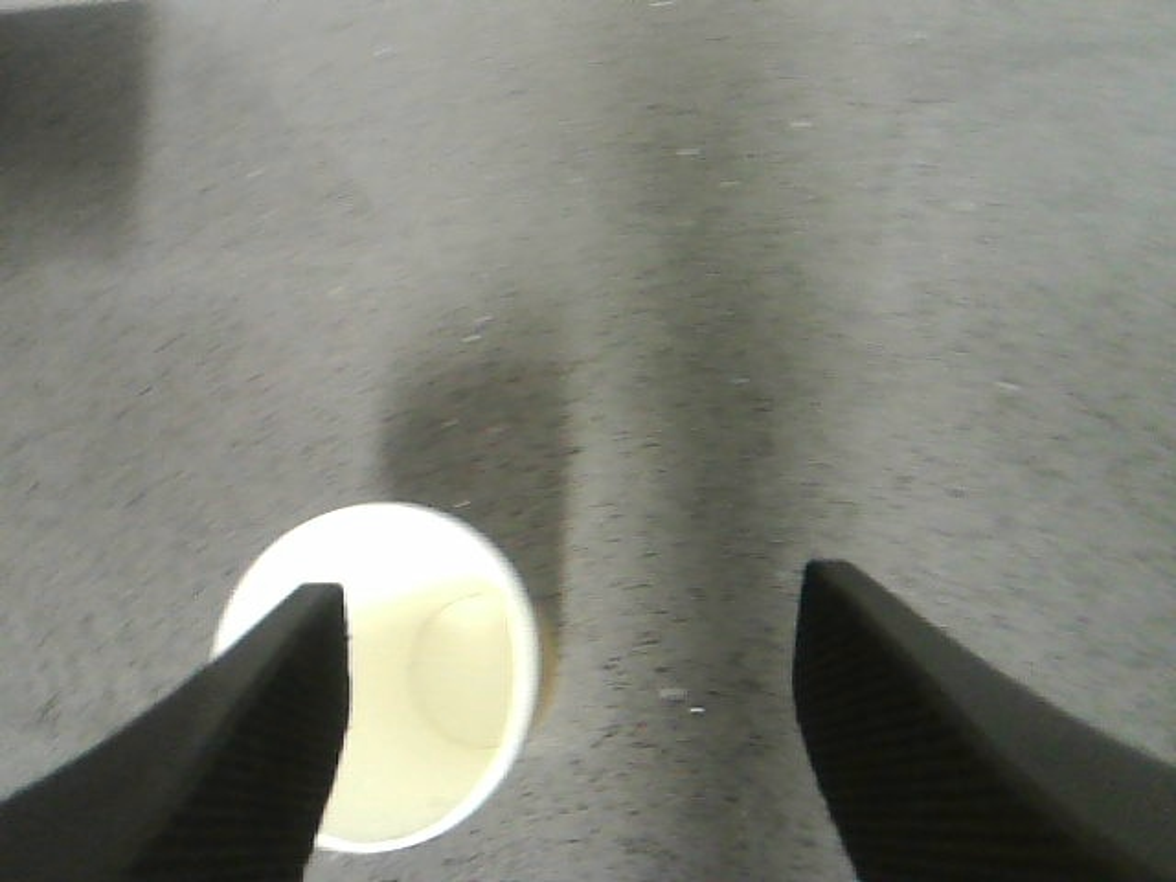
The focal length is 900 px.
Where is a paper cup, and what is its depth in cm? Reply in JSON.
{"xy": [443, 651], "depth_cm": 36.8}
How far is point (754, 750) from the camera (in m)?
0.34
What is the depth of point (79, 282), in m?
0.45
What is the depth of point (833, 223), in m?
0.40
